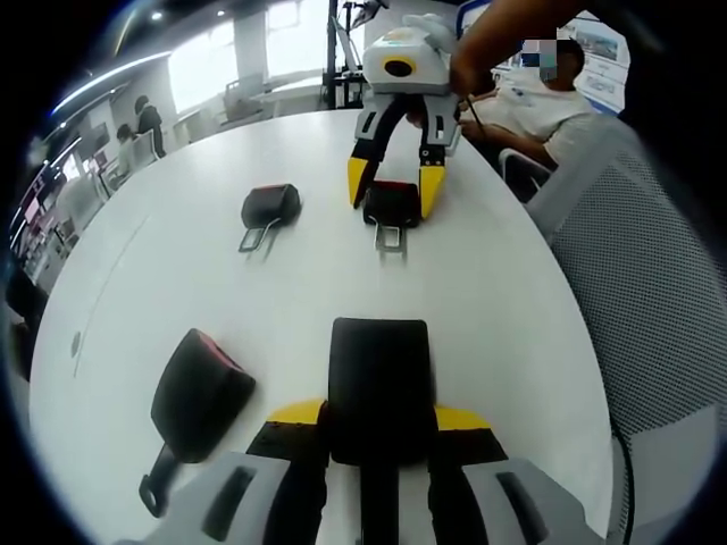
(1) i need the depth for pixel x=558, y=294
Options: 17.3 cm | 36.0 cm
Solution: 17.3 cm
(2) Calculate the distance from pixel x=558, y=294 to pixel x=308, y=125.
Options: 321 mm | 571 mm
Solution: 571 mm
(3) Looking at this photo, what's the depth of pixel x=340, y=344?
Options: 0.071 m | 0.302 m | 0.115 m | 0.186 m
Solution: 0.115 m
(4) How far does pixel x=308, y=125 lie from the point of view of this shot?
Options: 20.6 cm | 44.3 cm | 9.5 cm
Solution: 44.3 cm
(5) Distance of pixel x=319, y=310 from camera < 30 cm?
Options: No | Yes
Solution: Yes
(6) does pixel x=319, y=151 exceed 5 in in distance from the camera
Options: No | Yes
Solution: Yes
